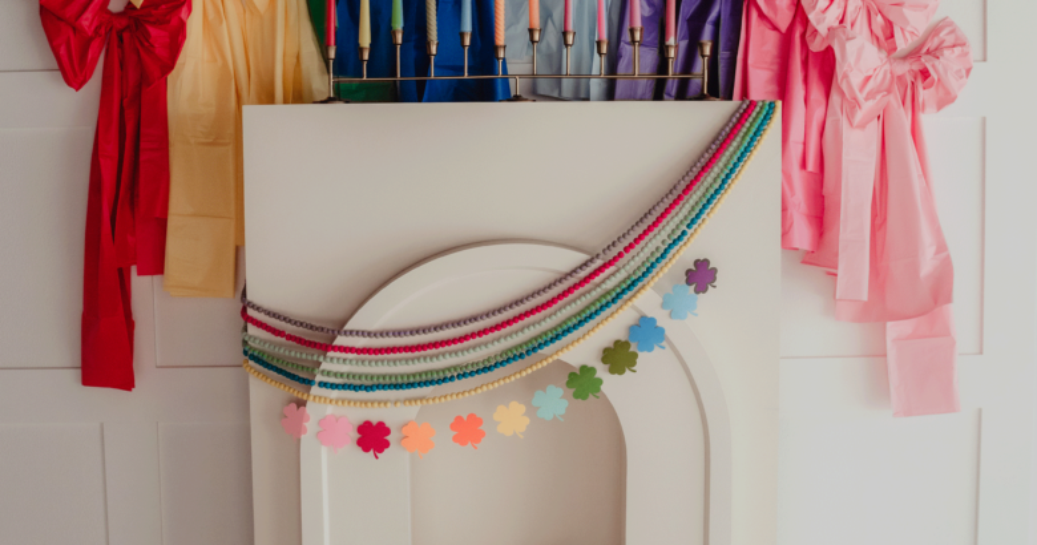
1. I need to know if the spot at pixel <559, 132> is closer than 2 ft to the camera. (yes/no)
no
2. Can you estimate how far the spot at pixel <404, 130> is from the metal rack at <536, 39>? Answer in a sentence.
The distance of the metal rack at <536, 39> from the spot at pixel <404, 130> is about 1.0 ft.
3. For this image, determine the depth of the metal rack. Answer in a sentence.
The picture puts the metal rack at a depth of 4.4 ft.
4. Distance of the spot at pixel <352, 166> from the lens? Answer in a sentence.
In camera coordinates, the spot at pixel <352, 166> has a depth of 4.3 ft.
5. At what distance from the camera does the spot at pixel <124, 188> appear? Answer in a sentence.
The estimated depth of the spot at pixel <124, 188> from the camera is 5.2 ft.
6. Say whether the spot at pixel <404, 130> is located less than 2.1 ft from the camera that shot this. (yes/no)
no
